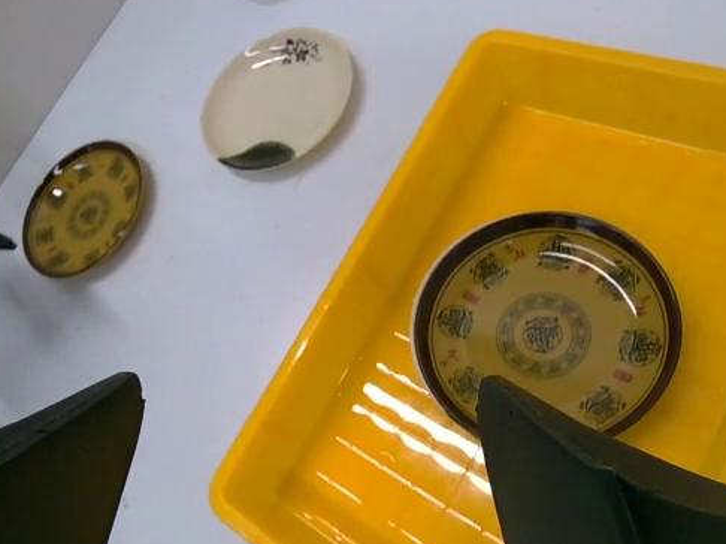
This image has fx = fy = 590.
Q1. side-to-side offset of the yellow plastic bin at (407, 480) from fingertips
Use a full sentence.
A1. For the fingers to line up with the yellow plastic bin at (407, 480), the hand should shift 0.055m right.

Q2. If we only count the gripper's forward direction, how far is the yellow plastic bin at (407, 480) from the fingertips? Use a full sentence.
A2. To be level with the yellow plastic bin at (407, 480), the gripper must still advance 0.080m.

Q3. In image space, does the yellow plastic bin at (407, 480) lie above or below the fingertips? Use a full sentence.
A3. In the photo, the yellow plastic bin at (407, 480) is below the fingertips.

